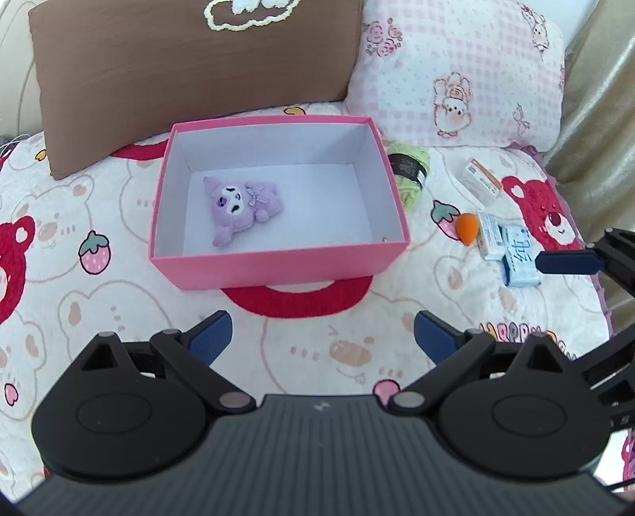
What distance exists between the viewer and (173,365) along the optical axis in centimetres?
7.0

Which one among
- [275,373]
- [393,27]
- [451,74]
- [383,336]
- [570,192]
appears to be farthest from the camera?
[570,192]

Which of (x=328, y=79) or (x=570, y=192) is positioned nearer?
(x=328, y=79)

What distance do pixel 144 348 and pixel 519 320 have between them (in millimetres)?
510

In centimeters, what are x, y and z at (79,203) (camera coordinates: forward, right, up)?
(39.3, -42.5, 7.4)

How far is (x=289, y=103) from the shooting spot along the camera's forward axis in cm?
52.4

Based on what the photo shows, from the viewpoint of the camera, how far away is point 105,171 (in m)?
0.426

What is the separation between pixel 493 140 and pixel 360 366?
562 mm

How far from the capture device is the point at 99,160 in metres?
0.433

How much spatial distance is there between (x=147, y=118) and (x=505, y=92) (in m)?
0.732

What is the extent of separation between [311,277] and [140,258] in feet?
0.828

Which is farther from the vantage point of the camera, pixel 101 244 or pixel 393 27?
pixel 393 27

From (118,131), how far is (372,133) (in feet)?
1.432

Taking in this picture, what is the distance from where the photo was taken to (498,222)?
487mm

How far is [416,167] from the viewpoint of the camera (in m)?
0.427

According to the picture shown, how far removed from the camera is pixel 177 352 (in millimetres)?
80

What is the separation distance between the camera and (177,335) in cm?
9.6

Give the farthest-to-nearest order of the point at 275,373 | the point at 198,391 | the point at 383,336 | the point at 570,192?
the point at 570,192
the point at 383,336
the point at 275,373
the point at 198,391

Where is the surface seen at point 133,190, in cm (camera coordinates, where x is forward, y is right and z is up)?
(42.1, -31.3, 9.3)

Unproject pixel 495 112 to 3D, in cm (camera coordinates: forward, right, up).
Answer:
(52.0, 38.3, 29.1)

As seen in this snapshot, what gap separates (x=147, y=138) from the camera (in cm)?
46.5

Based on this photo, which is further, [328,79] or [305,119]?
[328,79]

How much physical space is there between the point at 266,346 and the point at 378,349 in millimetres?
144
